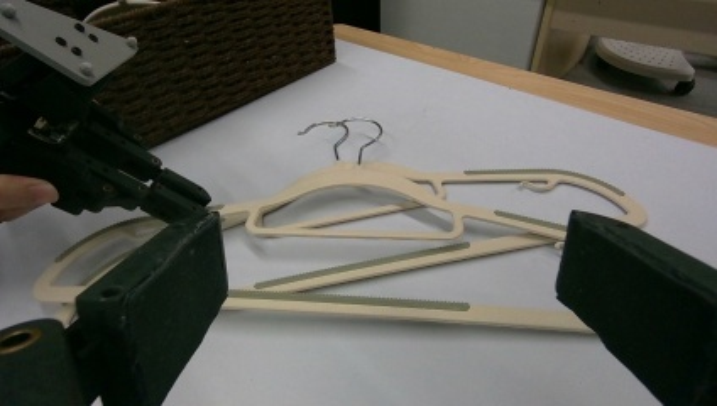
how far is pixel column 618, row 27 from pixel column 464, row 285 in real life

133.9 centimeters

how far is pixel column 235, row 24 from pixel column 251, row 54 in real life

3.5 centimeters

how far is pixel column 232, row 307 from pixel column 650, row 146 in real life

36.7 centimeters

Which has more distance from the camera: pixel column 251, row 54 or pixel column 232, row 307?

pixel column 251, row 54

